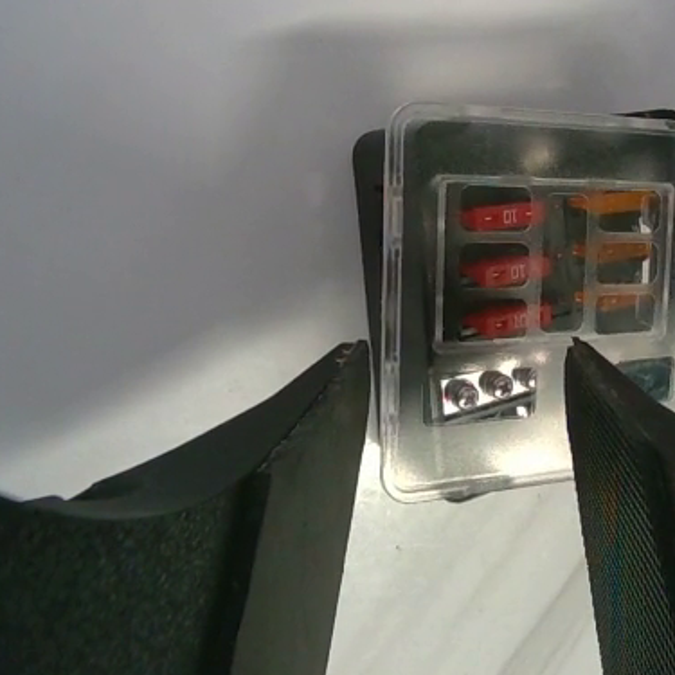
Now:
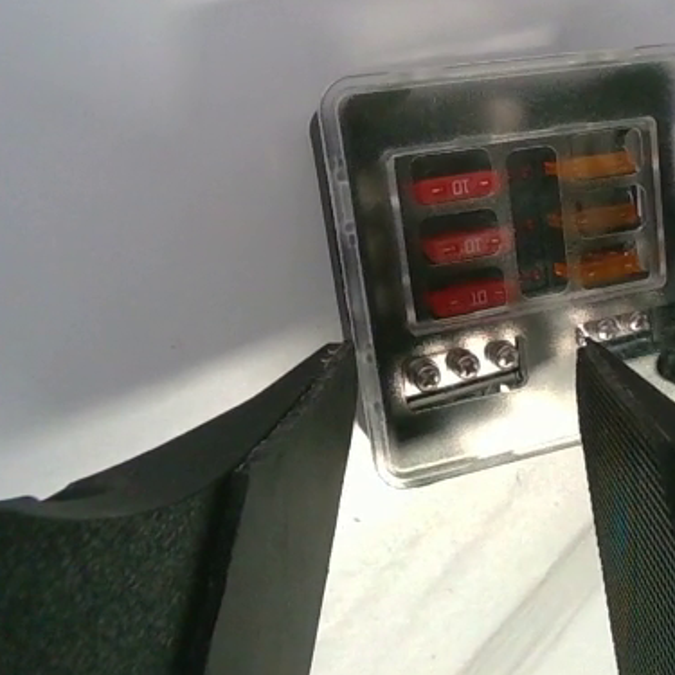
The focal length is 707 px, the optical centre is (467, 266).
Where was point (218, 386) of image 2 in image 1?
hidden
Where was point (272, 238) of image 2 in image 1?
[327, 277]
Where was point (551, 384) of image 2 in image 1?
hidden
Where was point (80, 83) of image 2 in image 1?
[151, 132]
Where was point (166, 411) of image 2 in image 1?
hidden
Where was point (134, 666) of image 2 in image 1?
on the gripper
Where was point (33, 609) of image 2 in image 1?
on the gripper
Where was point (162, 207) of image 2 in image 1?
[227, 251]
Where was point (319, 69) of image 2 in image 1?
[370, 115]
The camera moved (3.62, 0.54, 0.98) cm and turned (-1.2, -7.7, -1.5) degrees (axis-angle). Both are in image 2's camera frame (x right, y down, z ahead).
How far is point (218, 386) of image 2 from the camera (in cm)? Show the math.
In image 1: hidden, so can't triangulate
Depth: about 17.0 cm
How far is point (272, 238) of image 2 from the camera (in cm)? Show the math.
In image 1: (327, 277)
Lens distortion: small
Corrected for the turn = (327, 277) rotated by (1.2, 7.7, 1.5) degrees = (424, 260)
Shift in x = 424 - 272 = 152 px
Pixels from centre = 424 - 467 = -43 px
Depth = (focal length * move right - pixels from centre * move ahead) / shift = (707 * 3.62 - (-43) * 0.98) / 152 = (2559.34 - (-42.14)) / 152 = 2601.48 / 152 = 17.1 cm
